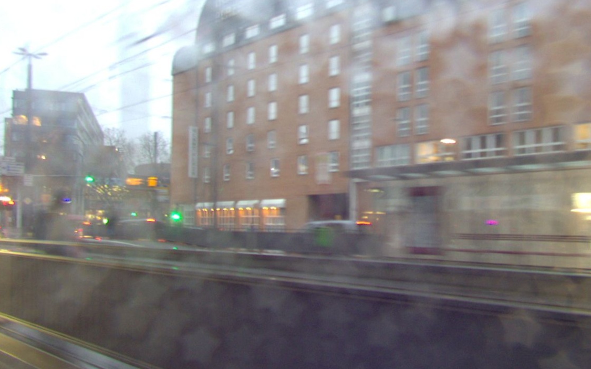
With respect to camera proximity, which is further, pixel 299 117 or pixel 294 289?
pixel 299 117

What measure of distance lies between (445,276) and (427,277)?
0.50 meters

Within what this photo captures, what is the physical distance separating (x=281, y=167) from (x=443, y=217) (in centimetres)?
3580

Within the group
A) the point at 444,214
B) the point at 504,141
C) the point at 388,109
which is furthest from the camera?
the point at 388,109

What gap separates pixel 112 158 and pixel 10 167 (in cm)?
2028

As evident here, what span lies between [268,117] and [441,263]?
38.9 metres

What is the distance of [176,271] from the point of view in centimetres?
1701

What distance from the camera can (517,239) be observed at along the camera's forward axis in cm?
1374

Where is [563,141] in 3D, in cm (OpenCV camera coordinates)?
(1944, -301, 3677)

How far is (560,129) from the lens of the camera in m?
34.2

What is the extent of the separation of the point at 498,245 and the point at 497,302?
4.82m

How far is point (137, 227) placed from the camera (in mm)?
32220

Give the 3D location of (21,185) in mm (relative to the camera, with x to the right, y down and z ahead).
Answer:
(-20851, 151, 42007)

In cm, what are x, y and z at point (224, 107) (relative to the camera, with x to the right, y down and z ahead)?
(-757, -801, 5805)

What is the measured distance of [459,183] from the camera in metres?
15.3

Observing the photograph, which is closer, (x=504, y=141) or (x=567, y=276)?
(x=567, y=276)

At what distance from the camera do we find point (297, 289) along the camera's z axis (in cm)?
1194

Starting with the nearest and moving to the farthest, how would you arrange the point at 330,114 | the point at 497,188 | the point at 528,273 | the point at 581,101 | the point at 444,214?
the point at 528,273, the point at 497,188, the point at 444,214, the point at 581,101, the point at 330,114

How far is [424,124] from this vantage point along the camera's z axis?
41561mm

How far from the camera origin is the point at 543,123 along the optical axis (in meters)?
32.6

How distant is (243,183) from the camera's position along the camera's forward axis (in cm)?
5488

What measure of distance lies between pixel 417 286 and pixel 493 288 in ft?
5.90

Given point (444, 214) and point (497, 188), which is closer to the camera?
point (497, 188)
